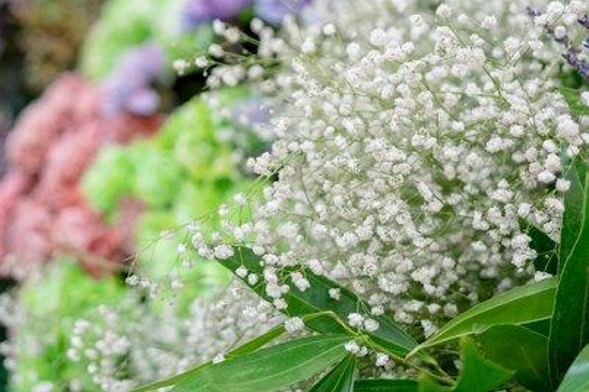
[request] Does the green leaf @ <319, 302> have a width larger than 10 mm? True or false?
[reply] True
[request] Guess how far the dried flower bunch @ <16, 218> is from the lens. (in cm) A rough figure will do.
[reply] Approximately 166 cm
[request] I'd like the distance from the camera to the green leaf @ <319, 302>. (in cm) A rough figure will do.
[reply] Approximately 109 cm
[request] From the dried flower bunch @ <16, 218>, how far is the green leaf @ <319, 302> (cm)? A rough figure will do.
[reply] Approximately 61 cm
